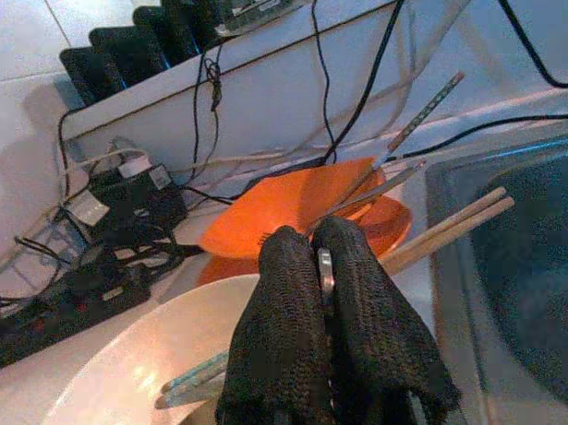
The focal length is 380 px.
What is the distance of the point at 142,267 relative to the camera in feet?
1.527

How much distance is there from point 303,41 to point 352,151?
0.162 meters

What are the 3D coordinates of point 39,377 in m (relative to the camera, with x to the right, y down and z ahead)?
(-0.255, 0.172, 0.383)

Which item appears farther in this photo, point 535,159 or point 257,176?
point 257,176

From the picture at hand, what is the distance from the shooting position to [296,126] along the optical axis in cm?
54.3

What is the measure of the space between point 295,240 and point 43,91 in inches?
30.74

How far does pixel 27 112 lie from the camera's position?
25.53 inches

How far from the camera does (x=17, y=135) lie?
626 millimetres

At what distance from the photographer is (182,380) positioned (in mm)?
220

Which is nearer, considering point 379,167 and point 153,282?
point 379,167

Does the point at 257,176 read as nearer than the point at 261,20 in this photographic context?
No

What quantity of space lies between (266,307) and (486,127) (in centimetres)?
50.0

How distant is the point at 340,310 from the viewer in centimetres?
6.7

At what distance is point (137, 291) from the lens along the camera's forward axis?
17.21 inches

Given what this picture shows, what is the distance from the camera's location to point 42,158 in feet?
2.142

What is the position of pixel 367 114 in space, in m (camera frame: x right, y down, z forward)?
(0.113, -0.133, 0.506)

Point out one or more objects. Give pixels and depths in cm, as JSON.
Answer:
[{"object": "bluish utensil", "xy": [192, 377], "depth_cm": 21.6}, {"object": "white bowl", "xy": [125, 362], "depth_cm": 23.3}, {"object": "thin silver utensil handle", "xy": [325, 268], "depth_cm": 7.7}]

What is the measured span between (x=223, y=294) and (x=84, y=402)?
9.9 cm
